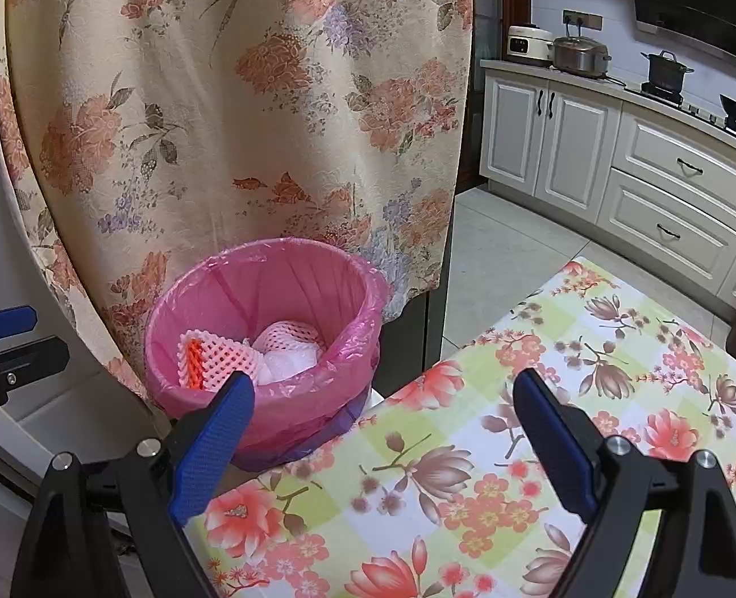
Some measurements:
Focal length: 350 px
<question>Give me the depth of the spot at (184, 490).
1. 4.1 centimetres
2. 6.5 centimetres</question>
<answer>2</answer>
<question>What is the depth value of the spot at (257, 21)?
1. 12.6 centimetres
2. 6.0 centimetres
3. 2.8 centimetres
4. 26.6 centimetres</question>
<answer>4</answer>
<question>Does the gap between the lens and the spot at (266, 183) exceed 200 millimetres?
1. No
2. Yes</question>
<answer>2</answer>
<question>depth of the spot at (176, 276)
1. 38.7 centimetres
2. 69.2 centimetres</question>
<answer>1</answer>
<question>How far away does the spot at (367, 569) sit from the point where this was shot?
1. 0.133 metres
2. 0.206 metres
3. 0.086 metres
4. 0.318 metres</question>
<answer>2</answer>
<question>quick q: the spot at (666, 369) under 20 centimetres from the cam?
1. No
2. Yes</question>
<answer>1</answer>
